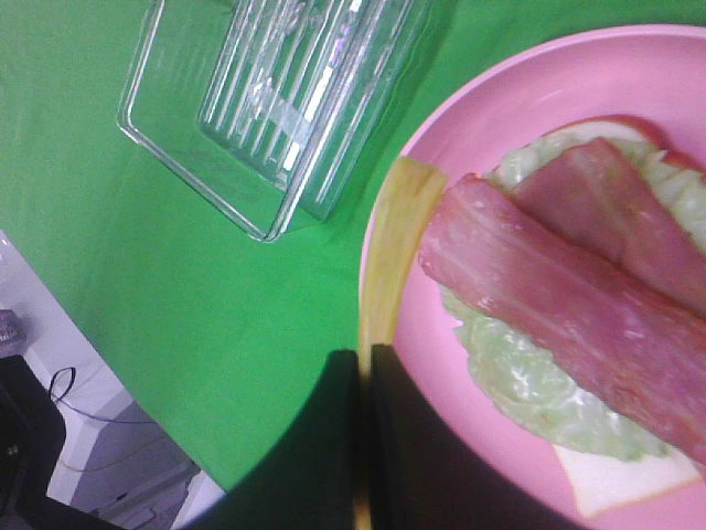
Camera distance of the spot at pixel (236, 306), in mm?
~342 mm.

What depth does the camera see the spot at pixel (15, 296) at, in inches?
~42.1 in.

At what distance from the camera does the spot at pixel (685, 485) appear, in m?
~0.191 m.

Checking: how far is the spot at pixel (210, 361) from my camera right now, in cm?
~36.0 cm.

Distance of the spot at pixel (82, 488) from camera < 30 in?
No.

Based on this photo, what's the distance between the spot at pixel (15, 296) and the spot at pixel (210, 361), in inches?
~35.5 in.

